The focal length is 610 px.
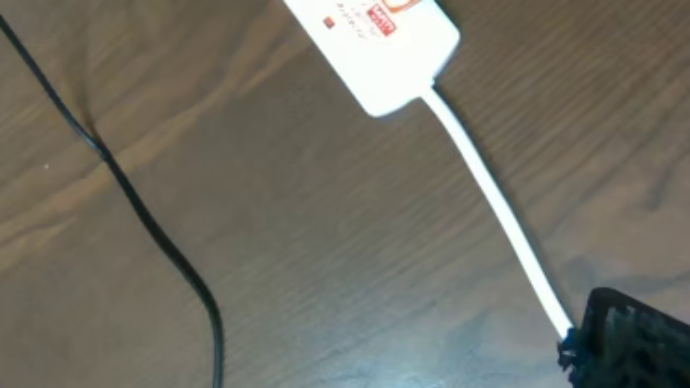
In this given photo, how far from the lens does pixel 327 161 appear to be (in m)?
0.36

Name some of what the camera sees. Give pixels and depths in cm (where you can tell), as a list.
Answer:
- charger (217, 385): 37.8 cm
- white cord (504, 215)

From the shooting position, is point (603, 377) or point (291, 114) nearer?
point (603, 377)

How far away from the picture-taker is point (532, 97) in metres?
0.34

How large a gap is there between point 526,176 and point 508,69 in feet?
0.19

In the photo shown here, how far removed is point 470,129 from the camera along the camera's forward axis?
0.35 meters

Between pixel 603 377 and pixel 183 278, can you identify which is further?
pixel 183 278

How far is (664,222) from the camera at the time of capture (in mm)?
336

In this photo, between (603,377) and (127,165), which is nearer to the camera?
(603,377)

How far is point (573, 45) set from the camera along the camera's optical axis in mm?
339

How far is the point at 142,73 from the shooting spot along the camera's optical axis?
14.95 inches

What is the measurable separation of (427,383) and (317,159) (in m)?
0.14

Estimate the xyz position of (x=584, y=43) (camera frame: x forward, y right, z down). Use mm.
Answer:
(338, 126, -81)

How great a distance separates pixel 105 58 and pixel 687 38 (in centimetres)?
33.8

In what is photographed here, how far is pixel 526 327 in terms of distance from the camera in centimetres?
35.0

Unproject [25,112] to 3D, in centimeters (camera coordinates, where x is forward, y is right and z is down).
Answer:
(39.4, -22.4, -5.6)

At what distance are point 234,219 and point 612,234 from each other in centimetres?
20.9

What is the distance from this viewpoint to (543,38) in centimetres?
34.2
